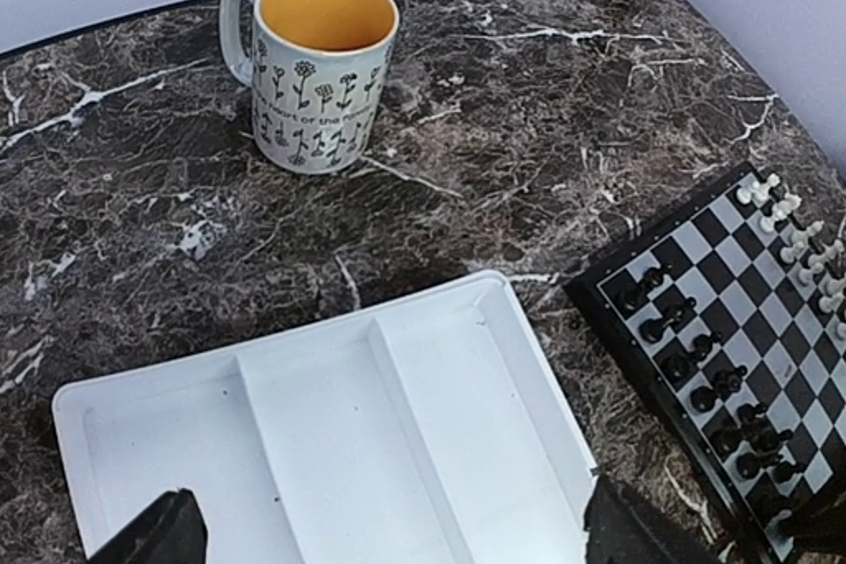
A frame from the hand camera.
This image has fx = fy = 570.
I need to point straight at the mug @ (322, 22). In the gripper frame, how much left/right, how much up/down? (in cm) Left 4.6 centimetres, up 6.1 centimetres
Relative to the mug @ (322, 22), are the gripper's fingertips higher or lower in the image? Lower
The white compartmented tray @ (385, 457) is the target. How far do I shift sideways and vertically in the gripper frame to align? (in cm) Left 0.2 centimetres, down 15.9 centimetres
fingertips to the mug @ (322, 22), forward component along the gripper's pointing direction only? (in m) 0.330 metres
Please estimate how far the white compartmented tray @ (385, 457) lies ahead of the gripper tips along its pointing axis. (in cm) 16.1 centimetres
